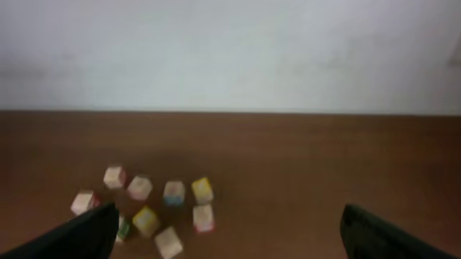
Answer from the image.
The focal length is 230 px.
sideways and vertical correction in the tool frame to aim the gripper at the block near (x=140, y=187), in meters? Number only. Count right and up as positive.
(-0.169, -0.212)

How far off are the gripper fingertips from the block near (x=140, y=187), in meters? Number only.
0.390

